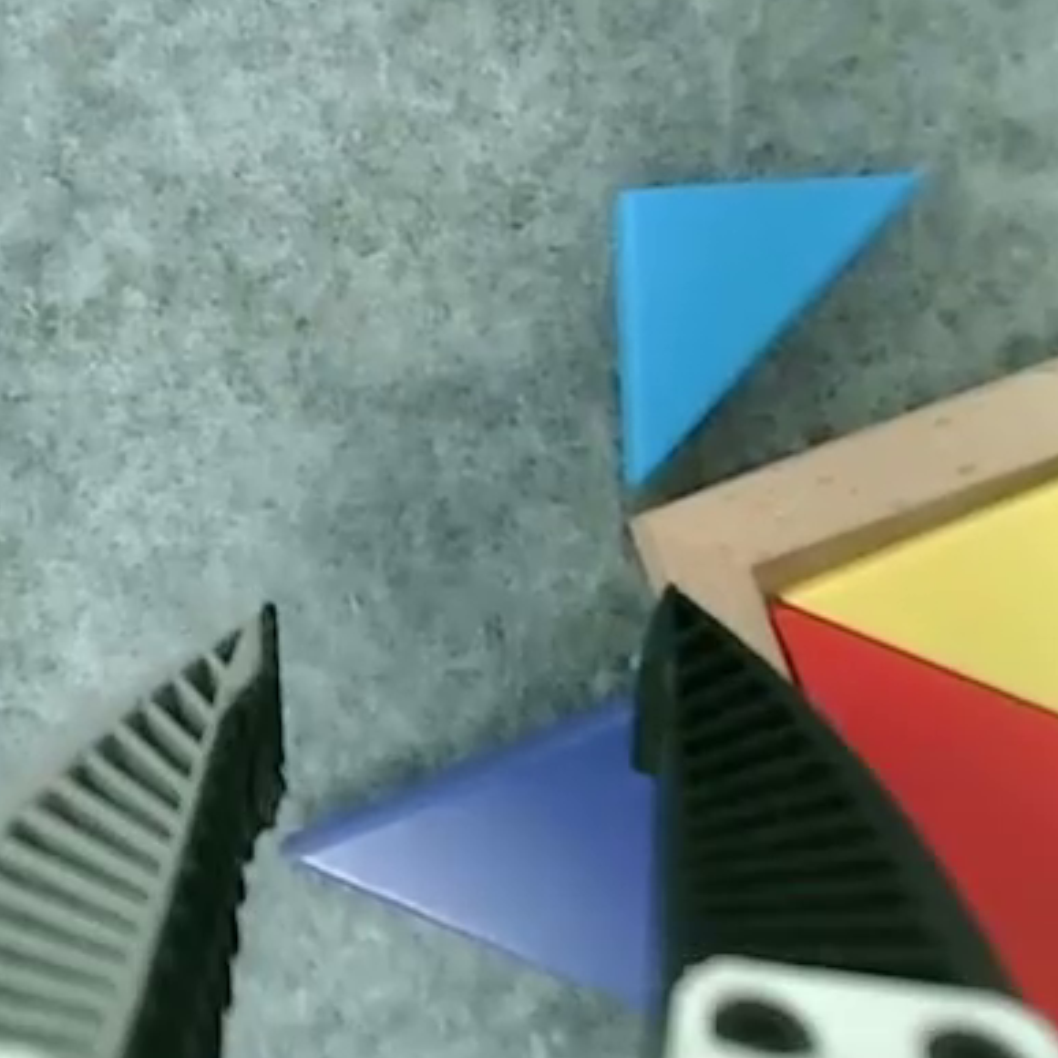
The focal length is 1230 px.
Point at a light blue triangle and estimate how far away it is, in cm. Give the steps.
Pixel: (712, 280)
Opposite edges: (620, 193), (775, 336)
Size in the image = √((775 − 620)² + (336 − 193)²) = 211 px
Physical size ≈ 2.4 cm
Distance = focal length × physical size ÷ size in the image = 1230 × 2.4 ÷ 211 = 14.0 cm
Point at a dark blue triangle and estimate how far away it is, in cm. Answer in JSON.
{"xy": [534, 854], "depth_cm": 14.4}
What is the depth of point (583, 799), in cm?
14.3
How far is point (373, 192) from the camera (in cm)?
15.8
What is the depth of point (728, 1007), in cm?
7.4
